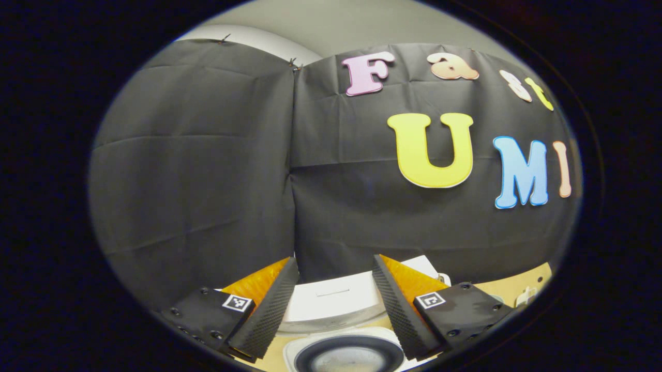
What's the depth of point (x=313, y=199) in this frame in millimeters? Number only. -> 812
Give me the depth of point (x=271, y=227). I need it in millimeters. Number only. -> 768
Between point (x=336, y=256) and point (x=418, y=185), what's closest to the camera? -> point (x=418, y=185)
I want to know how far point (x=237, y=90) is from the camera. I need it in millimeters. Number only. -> 578
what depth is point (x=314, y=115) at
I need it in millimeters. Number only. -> 846
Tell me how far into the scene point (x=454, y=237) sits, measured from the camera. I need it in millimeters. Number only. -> 491
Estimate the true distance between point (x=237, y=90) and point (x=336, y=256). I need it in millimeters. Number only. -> 1077
